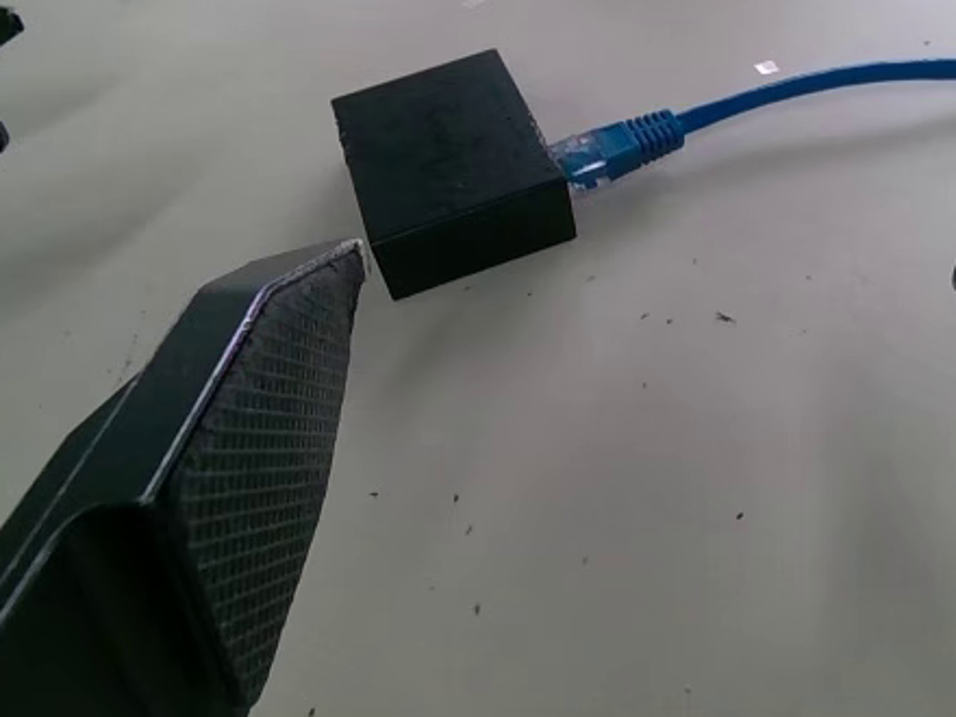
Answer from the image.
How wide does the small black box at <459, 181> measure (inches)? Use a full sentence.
Width-wise, the small black box at <459, 181> comes in at 1.6 in.

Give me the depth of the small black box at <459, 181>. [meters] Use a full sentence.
The small black box at <459, 181> lies at roughly 0.179 m from the camera.

